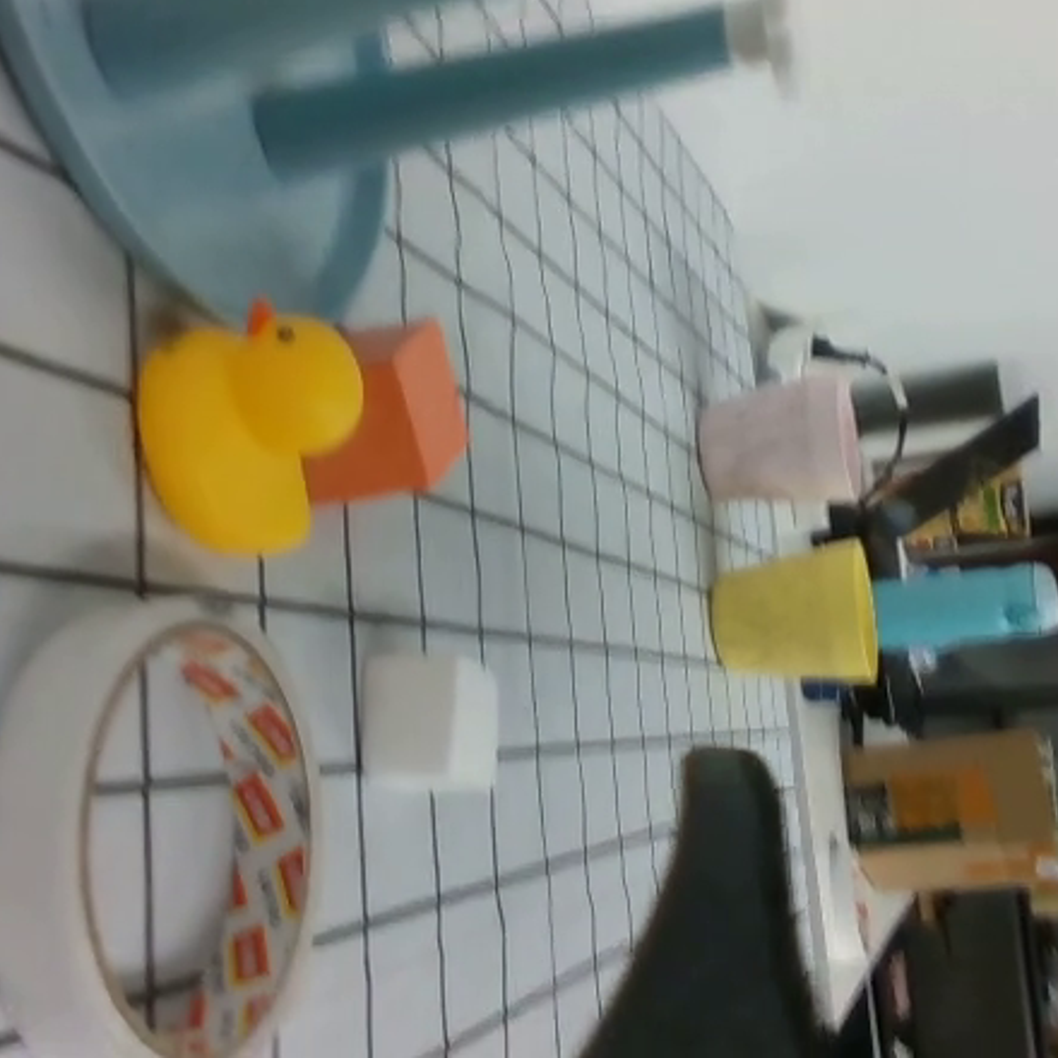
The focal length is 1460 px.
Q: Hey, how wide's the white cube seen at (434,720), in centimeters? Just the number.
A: 4.0
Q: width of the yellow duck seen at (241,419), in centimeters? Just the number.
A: 4.2
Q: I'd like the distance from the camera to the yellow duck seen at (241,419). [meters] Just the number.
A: 0.314
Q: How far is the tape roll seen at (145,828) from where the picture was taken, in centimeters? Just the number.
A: 29.9
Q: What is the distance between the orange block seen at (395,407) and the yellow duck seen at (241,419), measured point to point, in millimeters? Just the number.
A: 57
